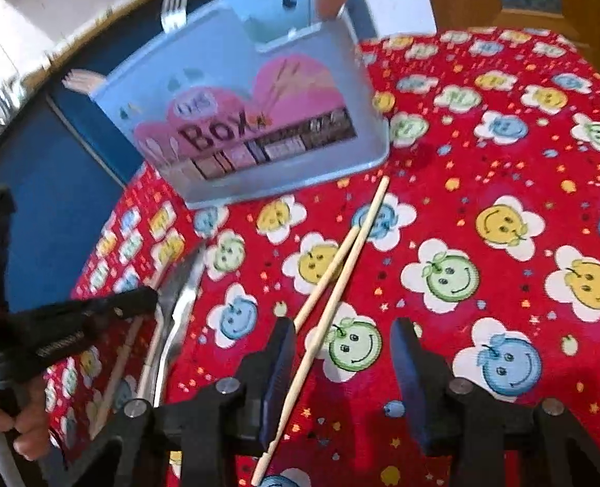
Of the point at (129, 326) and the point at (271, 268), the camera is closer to the point at (271, 268).
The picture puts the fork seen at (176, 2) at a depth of 18.1 centimeters.
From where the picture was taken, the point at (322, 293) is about 17.0 centimeters away.
